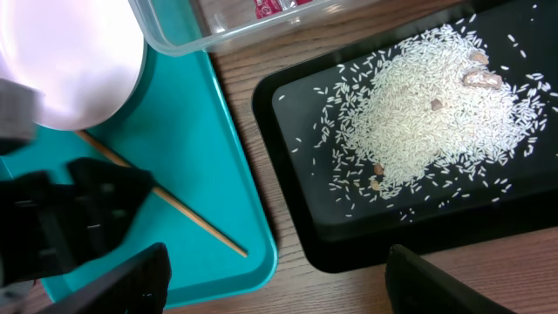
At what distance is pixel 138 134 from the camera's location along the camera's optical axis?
298 millimetres

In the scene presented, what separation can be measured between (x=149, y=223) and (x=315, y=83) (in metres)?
0.24

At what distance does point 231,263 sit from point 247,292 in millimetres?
35

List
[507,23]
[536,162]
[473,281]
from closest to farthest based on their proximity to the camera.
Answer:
[507,23], [536,162], [473,281]

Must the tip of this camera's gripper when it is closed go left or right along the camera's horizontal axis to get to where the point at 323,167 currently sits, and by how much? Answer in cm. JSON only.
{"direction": "right", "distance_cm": 4.6}

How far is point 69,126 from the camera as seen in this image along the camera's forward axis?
286 mm

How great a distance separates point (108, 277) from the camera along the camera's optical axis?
0.07 m

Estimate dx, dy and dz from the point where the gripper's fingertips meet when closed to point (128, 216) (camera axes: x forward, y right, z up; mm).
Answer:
(117, -111, -11)

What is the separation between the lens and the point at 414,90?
0.25 meters

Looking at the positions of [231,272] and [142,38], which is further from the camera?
[231,272]

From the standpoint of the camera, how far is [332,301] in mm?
311

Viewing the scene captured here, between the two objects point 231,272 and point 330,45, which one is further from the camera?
point 231,272

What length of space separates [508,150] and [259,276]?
0.27 meters

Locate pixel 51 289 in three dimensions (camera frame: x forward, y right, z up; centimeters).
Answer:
(34.9, -28.1, -16.6)

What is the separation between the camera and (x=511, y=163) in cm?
25.0

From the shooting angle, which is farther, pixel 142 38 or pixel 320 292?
pixel 320 292

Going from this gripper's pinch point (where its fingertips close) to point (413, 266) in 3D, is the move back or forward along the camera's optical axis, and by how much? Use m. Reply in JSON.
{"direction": "back", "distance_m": 0.018}

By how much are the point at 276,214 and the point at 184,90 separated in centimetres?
15.7

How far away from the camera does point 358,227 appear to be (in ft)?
0.94

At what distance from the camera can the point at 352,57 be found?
0.25 metres

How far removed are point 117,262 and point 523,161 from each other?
0.44m

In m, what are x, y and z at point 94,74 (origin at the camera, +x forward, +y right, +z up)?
(0.284, -0.184, 0.082)

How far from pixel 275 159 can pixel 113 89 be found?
17.7 cm

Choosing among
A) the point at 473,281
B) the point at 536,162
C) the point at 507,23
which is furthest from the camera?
the point at 473,281

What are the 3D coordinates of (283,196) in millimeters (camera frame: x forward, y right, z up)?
(277, 7, -40)

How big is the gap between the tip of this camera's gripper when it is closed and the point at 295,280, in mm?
241

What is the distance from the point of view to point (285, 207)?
294 mm
